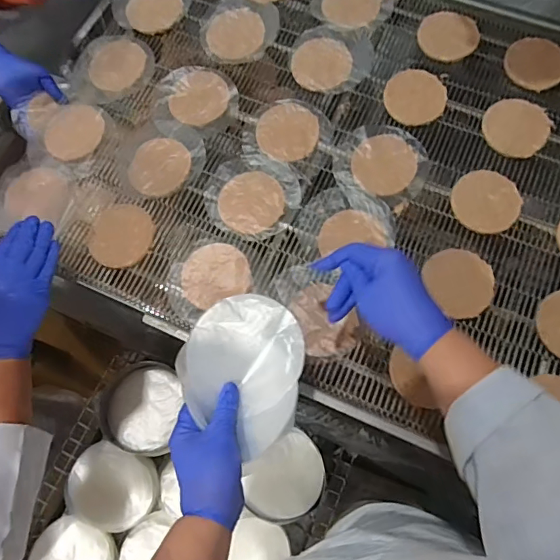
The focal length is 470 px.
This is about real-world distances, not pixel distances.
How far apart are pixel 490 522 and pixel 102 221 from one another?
53.8cm

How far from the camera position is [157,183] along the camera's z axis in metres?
0.633

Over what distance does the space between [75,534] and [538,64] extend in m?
0.990

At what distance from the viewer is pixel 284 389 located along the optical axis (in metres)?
0.467

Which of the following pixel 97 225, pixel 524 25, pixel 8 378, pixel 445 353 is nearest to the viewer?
pixel 445 353

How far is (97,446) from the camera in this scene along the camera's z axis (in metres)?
0.785

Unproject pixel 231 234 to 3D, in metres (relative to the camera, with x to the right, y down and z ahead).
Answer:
(-0.062, -0.058, 0.605)

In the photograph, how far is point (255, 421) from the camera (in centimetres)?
46.6

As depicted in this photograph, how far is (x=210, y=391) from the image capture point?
1.559ft

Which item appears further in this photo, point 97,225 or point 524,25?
point 524,25

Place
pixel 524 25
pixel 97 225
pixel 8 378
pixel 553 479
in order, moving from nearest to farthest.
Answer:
pixel 553 479 → pixel 8 378 → pixel 97 225 → pixel 524 25

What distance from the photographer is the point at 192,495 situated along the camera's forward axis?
1.400 ft

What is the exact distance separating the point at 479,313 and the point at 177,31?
23.10 inches

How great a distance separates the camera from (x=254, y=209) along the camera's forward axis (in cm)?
61.1

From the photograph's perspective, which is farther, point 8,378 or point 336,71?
point 336,71

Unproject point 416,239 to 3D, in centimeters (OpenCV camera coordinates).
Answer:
(17.2, -5.2, 59.8)

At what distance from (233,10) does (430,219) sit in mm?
432

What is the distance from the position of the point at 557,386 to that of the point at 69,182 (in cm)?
65.2

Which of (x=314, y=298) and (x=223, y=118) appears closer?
(x=314, y=298)

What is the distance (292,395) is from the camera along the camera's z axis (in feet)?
1.510

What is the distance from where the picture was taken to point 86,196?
631mm

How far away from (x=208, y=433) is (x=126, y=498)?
1.345ft

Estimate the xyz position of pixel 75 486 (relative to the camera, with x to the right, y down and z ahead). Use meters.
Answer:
(-0.328, 0.332, 0.760)
